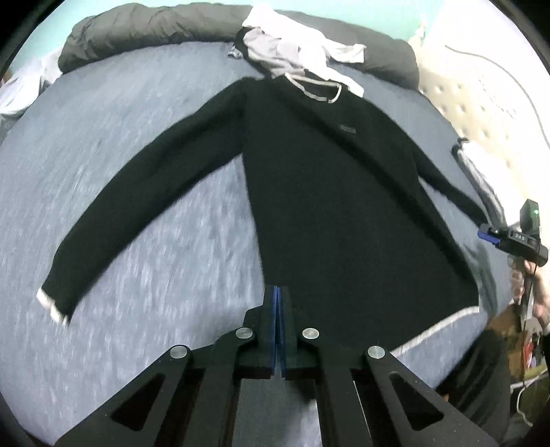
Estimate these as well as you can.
which farther the spot at pixel 255,242 vs the spot at pixel 188,83	spot at pixel 188,83
which farther the spot at pixel 217,117 vs the spot at pixel 276,230	spot at pixel 217,117
lens-to-spot at pixel 277,195 distance (millimeters)	257
lens-to-spot at pixel 279,177 distance (millimeters)	271
